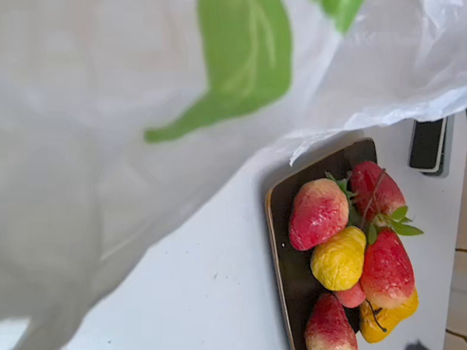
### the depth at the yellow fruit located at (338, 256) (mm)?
Approx. 399 mm

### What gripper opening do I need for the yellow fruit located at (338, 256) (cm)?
Approx. 5.8 cm

